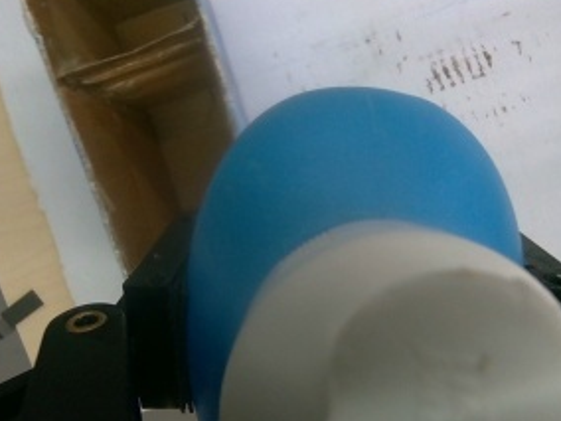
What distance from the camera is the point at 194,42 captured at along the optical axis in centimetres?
29.8

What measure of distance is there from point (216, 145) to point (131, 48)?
4.97 inches

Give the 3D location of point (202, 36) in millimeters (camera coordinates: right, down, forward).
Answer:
(-52, -117, 289)

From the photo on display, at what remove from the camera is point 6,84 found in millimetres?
447

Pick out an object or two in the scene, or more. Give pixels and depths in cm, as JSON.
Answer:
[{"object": "carton", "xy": [141, 119], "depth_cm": 40.4}]

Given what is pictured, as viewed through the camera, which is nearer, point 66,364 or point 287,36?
point 66,364

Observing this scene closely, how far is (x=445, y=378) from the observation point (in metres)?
0.059

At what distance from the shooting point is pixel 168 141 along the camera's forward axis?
44.0 cm

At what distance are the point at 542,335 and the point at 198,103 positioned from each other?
415mm

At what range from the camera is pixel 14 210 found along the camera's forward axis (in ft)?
1.537

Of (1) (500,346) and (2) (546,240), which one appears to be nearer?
(1) (500,346)

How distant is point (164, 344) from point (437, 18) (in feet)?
1.464

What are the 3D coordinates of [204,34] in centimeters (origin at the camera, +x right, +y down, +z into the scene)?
(-5.0, -11.7, 28.5)

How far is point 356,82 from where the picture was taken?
1.424 ft

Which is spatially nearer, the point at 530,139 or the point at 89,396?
the point at 89,396

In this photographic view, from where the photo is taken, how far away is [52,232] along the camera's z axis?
0.460 metres

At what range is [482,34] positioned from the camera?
0.429 meters

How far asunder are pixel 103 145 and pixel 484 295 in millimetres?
299
